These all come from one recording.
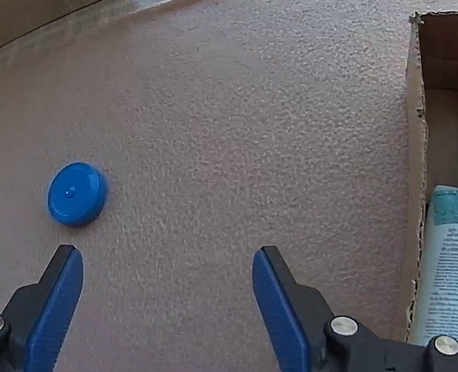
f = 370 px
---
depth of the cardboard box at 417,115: 148 millimetres
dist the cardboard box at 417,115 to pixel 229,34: 182 millimetres
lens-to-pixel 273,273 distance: 100 millimetres
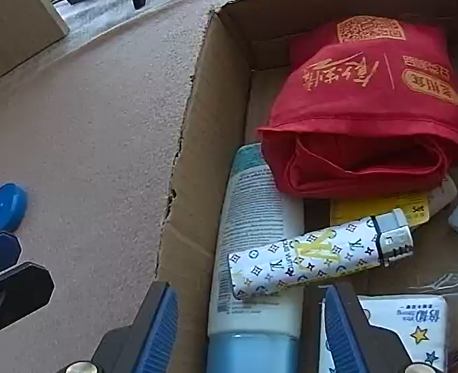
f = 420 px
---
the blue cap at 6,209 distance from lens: 338 millimetres
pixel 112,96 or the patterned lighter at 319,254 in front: The patterned lighter at 319,254
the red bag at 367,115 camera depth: 182 millimetres
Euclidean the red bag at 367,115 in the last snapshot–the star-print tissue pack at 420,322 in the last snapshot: 94 millimetres
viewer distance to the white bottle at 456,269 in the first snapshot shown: 151 millimetres
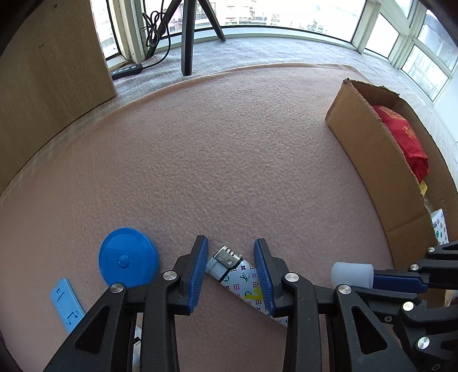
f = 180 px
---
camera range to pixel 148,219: 131 millimetres
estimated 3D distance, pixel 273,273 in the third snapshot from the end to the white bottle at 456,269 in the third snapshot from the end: 113 millimetres
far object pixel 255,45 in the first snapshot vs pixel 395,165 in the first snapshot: Pixel 255,45 in the first snapshot
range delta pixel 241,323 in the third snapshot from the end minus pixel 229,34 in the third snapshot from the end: -77 millimetres
